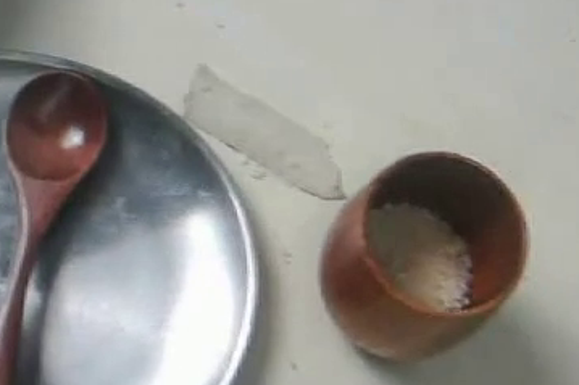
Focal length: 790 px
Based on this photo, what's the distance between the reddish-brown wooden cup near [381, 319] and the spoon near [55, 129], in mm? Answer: Somewhere around 165mm.
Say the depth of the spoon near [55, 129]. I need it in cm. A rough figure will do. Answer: Approximately 34cm.
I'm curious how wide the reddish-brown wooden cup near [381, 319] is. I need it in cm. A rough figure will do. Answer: Just about 8cm.
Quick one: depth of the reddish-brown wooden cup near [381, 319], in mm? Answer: The reddish-brown wooden cup near [381, 319] sits about 294mm away.
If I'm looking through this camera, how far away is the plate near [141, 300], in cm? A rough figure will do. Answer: Estimated at 33cm.
